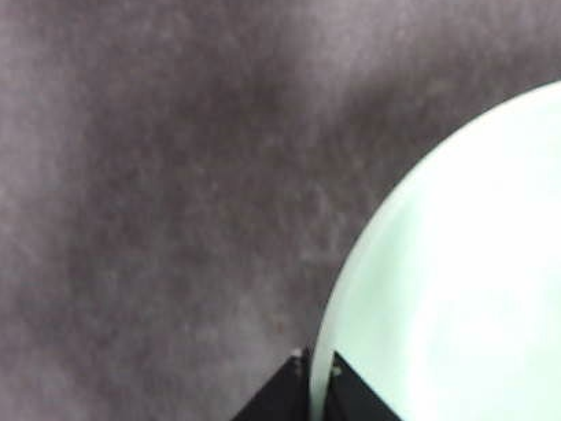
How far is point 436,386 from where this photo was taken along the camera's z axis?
6.18 inches

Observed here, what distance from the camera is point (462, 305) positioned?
0.523 feet

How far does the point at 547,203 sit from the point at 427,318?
0.04 m

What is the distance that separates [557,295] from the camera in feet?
0.53

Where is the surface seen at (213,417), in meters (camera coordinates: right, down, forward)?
(-0.018, 0.057, 0.169)

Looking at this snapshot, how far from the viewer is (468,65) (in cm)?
18.9

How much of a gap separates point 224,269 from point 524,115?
0.288 ft

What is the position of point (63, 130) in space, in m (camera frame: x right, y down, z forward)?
(-0.058, -0.021, 0.173)

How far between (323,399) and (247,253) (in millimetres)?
70

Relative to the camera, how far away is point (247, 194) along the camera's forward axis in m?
0.18

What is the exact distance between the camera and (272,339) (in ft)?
0.57

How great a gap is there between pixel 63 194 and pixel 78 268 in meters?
0.02

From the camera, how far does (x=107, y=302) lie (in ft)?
0.56

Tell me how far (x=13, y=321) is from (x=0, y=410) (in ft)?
0.07

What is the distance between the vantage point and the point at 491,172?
14.5 cm

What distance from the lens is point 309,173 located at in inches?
7.06

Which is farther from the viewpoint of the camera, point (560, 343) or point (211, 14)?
point (211, 14)

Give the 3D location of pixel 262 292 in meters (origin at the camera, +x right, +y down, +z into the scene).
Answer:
(-0.005, 0.023, 0.174)

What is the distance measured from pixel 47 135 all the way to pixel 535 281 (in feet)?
0.45
